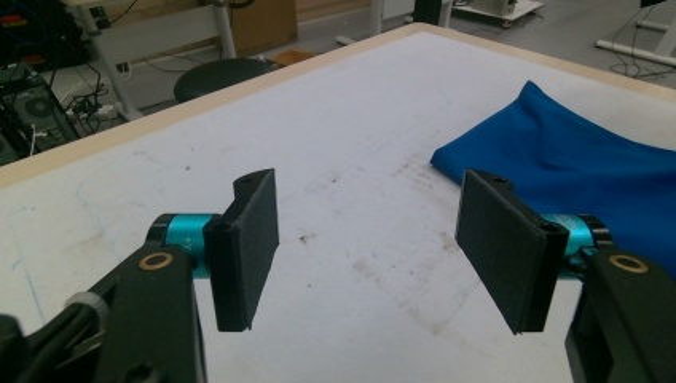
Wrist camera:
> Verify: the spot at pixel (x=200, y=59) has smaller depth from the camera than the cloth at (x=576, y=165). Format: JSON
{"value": false}
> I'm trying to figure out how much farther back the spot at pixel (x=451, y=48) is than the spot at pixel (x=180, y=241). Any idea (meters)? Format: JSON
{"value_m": 0.507}
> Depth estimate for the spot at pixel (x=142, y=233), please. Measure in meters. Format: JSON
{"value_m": 0.285}
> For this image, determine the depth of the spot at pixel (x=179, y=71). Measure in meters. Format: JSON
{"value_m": 2.078}
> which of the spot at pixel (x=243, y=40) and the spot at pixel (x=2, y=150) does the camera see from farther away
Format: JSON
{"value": "spot at pixel (x=243, y=40)"}
